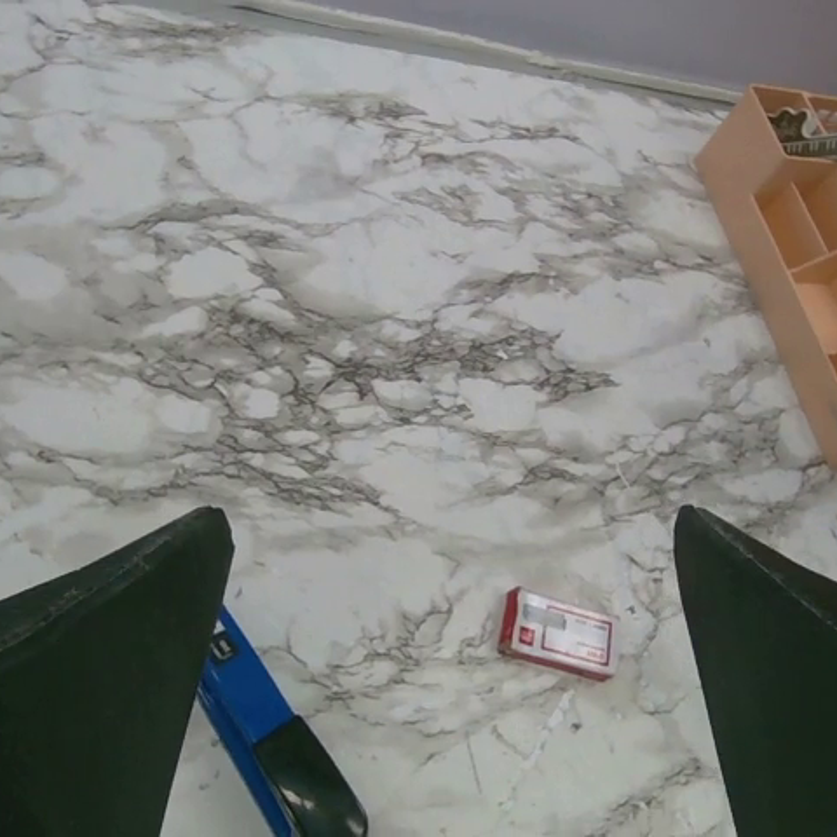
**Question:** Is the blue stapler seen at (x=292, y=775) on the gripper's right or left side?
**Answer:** Left.

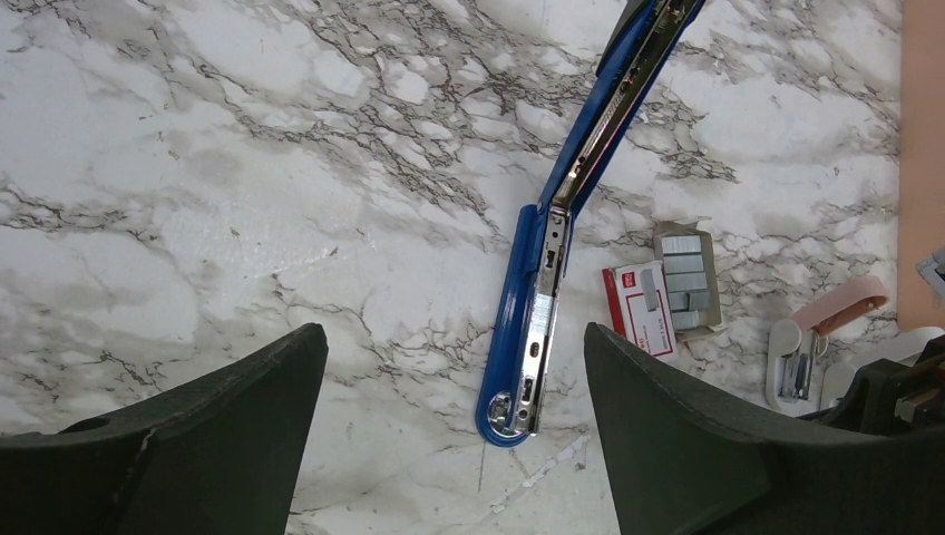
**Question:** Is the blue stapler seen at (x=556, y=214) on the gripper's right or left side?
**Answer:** Right.

